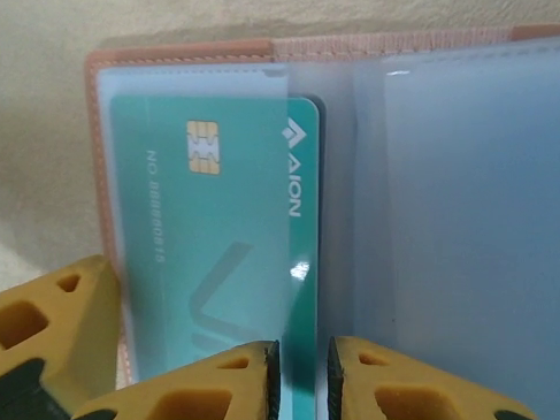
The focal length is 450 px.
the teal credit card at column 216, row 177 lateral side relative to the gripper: left
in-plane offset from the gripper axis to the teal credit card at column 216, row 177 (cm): left 1.9; up 3.3
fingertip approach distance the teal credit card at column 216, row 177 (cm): 1.8
